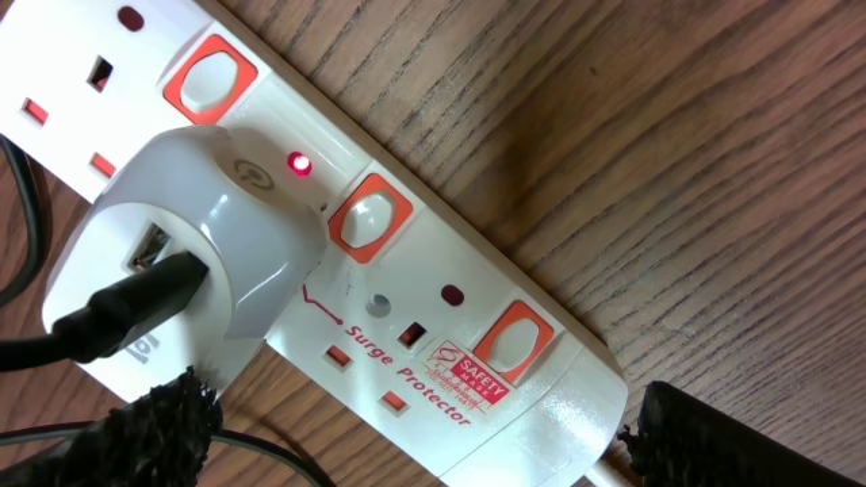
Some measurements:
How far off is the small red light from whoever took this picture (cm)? 11.5 centimetres
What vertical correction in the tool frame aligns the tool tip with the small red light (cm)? 4.2 centimetres up
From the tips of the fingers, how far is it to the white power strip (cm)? 3.2 centimetres
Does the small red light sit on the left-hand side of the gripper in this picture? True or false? True
